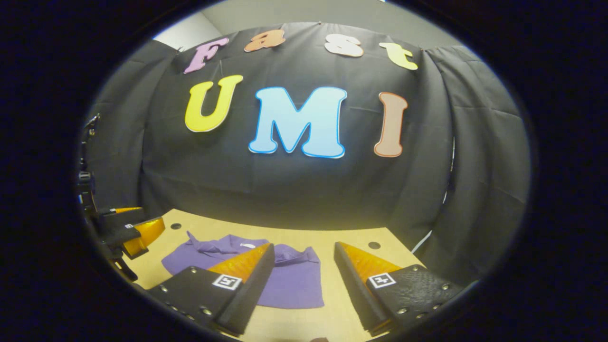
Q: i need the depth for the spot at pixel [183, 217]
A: 52.8cm.
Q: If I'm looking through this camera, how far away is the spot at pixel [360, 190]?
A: 57.9cm.
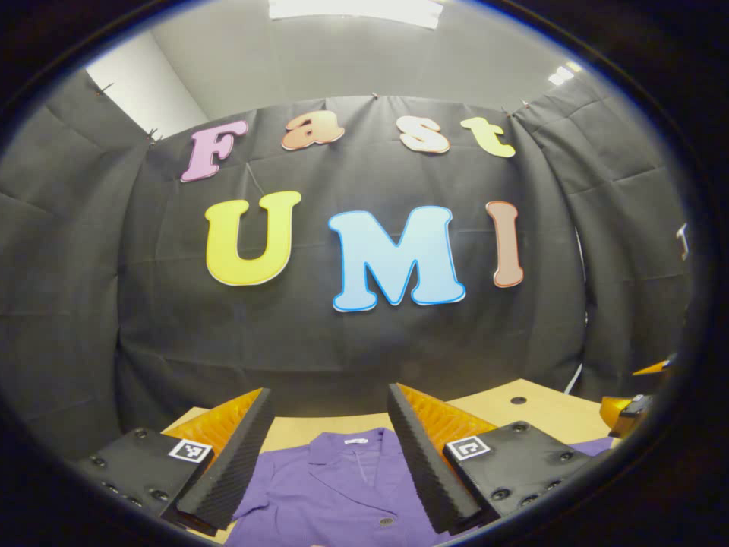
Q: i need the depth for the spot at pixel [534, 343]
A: 71.8cm.
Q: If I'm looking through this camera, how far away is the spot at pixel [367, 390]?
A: 64.7cm.
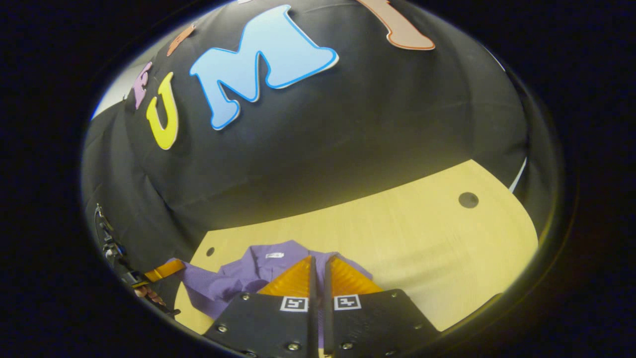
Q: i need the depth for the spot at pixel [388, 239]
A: 27.8cm.
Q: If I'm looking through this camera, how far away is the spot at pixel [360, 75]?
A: 23.2cm.
